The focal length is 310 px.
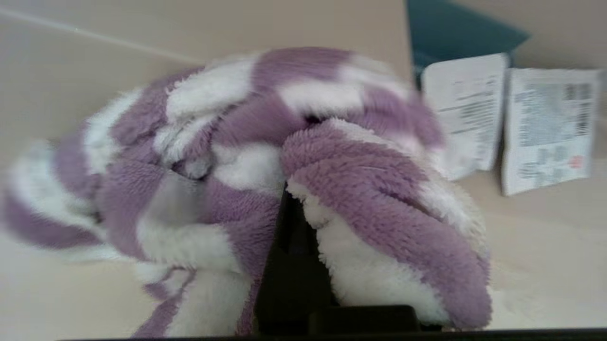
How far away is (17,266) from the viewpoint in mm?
172

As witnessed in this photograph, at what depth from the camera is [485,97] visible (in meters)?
0.18

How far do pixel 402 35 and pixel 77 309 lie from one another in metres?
0.25

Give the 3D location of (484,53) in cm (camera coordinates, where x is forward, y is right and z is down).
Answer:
(20.2, 12.1, -8.0)

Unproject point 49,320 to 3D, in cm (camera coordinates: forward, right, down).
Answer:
(16.6, -14.0, 8.1)

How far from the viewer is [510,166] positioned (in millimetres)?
197

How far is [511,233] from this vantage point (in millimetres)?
214

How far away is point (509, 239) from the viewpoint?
8.41 inches

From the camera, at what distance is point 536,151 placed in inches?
8.05

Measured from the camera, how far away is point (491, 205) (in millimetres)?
208

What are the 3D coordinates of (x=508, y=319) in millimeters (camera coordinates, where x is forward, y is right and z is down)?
(198, 134, 96)

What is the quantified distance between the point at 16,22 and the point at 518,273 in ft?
0.99

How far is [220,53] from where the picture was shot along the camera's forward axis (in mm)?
136

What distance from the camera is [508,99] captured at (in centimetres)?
19.1
